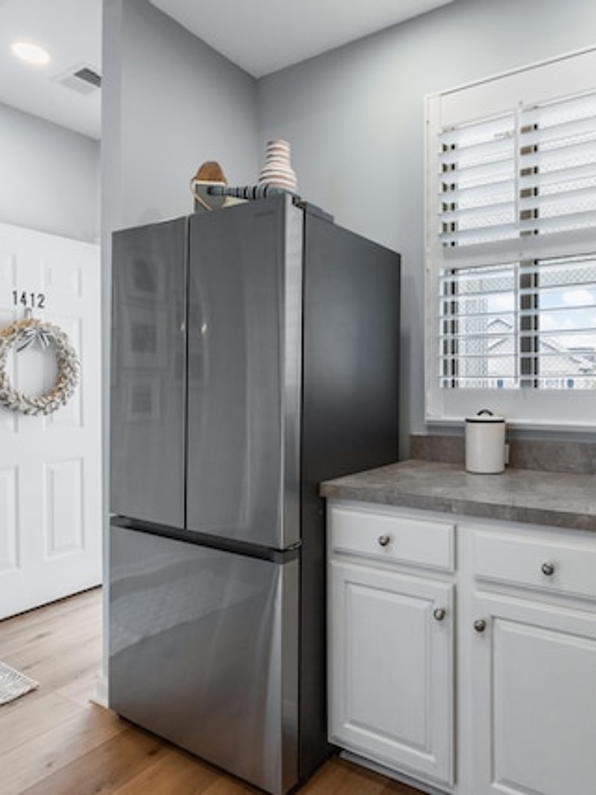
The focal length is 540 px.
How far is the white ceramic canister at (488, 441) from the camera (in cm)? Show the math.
Edge pixels: (485, 408), (484, 474)
Actual span ≈ 22.2 cm
Span in the image = √((485 - 484)² + (474 - 408)²) = 66 px
Depth = focal length × actual span / span in the image = 540 × 22.2 / 66 = 181.6 cm
